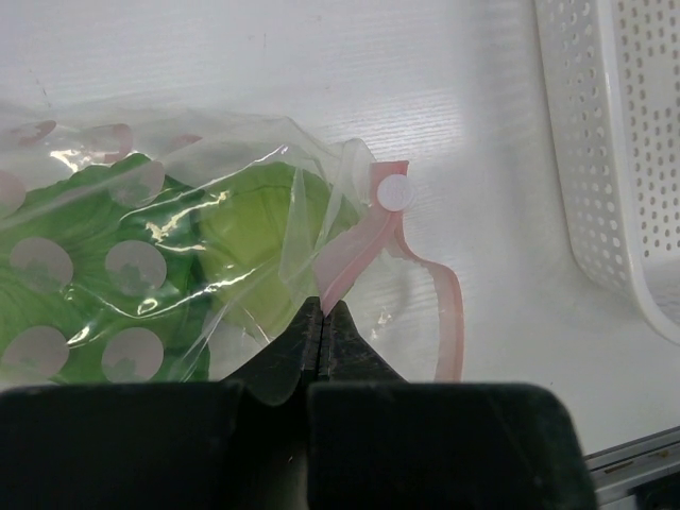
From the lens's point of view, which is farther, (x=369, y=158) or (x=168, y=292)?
(x=369, y=158)

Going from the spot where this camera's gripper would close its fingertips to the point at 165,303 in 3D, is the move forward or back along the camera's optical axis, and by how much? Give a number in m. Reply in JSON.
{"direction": "forward", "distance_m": 0.082}

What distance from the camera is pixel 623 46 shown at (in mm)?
308

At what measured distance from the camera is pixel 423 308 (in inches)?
12.12

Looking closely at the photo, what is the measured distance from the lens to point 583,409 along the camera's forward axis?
35.3 cm

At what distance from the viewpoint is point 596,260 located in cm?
28.7

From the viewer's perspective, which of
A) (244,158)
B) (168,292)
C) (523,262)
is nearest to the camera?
(168,292)

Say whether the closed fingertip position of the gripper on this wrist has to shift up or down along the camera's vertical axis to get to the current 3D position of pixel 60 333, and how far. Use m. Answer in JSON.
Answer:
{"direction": "down", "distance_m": 0.022}

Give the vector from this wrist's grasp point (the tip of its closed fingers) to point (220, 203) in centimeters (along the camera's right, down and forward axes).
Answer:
(-6.7, -5.1, 9.8)

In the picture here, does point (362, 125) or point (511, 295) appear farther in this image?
point (511, 295)

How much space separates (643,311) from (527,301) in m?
0.086

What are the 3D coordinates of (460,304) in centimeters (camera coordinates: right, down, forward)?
(8.9, 3.3, 31.4)

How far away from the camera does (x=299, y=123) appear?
0.915 ft

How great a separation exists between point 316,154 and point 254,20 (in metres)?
0.093

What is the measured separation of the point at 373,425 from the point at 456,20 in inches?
12.69

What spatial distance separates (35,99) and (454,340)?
318 millimetres

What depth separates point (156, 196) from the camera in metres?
0.243

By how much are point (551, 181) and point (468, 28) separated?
0.418ft

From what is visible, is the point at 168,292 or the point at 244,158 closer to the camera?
the point at 168,292

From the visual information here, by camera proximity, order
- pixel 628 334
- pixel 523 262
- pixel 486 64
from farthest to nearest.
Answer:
1. pixel 628 334
2. pixel 523 262
3. pixel 486 64

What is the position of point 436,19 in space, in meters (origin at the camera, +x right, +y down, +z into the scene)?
(0.064, -0.167, 0.285)

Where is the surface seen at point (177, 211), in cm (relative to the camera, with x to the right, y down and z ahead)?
(-9.6, -2.9, 24.1)

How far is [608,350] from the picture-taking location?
34.9 centimetres

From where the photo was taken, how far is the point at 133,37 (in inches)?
10.02

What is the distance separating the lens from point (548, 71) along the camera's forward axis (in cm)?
28.2

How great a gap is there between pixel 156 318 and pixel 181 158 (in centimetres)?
10.4

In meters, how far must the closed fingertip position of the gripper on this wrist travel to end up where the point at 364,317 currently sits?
0.156
